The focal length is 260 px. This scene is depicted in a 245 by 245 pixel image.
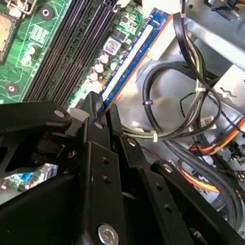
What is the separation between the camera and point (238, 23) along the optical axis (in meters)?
0.223

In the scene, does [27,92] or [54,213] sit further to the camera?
[27,92]

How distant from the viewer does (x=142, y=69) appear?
0.242m

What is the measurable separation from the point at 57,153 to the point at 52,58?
0.411 ft

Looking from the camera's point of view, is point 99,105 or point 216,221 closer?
point 216,221

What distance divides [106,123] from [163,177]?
40mm

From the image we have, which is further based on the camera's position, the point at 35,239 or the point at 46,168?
the point at 46,168

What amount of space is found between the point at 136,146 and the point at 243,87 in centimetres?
11.7

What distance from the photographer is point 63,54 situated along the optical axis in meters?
0.209

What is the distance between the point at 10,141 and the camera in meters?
0.085

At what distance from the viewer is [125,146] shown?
0.124m

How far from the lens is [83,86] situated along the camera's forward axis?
0.743ft

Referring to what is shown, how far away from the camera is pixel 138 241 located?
7.5 cm

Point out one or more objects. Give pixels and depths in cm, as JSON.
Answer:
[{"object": "ram", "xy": [131, 59], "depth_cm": 14.4}]

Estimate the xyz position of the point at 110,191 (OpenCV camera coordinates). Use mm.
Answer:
(-4, 20, 78)

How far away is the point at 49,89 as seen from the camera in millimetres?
225

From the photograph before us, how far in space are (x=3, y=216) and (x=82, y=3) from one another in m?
0.172

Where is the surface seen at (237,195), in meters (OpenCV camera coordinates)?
(0.085, 0.054, 0.208)
